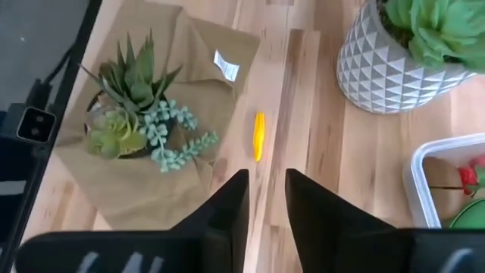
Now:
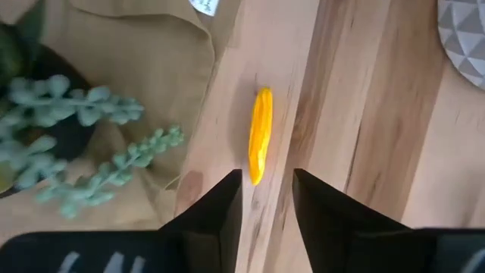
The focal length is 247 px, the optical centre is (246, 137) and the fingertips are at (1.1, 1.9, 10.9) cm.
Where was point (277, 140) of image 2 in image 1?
[268, 137]
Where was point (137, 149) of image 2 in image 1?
[194, 142]
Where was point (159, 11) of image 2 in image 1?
[210, 77]
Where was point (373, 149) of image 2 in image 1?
[318, 140]
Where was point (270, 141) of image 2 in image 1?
[264, 137]
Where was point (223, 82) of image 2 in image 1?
[239, 110]
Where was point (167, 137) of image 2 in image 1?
[210, 137]
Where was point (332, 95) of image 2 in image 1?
[294, 115]
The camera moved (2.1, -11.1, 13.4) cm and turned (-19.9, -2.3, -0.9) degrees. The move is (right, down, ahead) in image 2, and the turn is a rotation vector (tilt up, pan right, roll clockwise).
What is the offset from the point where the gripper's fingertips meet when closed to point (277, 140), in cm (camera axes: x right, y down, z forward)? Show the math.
Same point in image 1: (268, 137)
Lens distortion: small
With the camera's turn undone = (268, 137) rotated by (19.9, 2.3, 0.9) degrees = (281, 48)
Disparity in y = 48 - 140 = -92 px
Pixels from centre = 48 - 137 = -89 px
Depth = (focal length * move down - pixels from centre * move ahead) / disparity = (247 * (-11.1) - (-89) * 13.4) / (-92) = (-2741.7 - (-1192.6)) / (-92) = -1549.1 / (-92) = 16.8 cm
Right of the camera = (x - centre x) * depth / focal length = (277 - 246) * 16.8 / 247 = 2.1 cm
Down from the camera = (y - centre y) * depth / focal length = (140 - 137) * 16.8 / 247 = 0.2 cm
Offset = (right, down, depth) - fingertips = (2.1, 0.2, 16.8) - (1.1, 1.9, 10.9) = (1.0, -1.7, 5.9) cm
Between the fingers? no
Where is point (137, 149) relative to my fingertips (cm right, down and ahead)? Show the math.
Same point in image 1: (194, 142)
Lens distortion: small
With the camera's turn undone = (194, 142) rotated by (19.9, 2.3, 0.9) degrees = (202, 53)
Disparity in y = 53 - 149 = -96 px
Pixels from centre = 53 - 137 = -84 px
Depth = (focal length * move down - pixels from centre * move ahead) / disparity = (247 * (-11.1) - (-84) * 13.4) / (-96) = (-2741.7 - (-1125.6)) / (-96) = -1616.1 / (-96) = 16.8 cm
Right of the camera = (x - centre x) * depth / focal length = (137 - 246) * 16.8 / 247 = -7.4 cm
Down from the camera = (y - centre y) * depth / focal length = (149 - 137) * 16.8 / 247 = 0.8 cm
Offset = (right, down, depth) - fingertips = (-7.4, 0.8, 16.8) - (1.1, 1.9, 10.9) = (-8.5, -1.1, 5.9) cm
Between the fingers? no
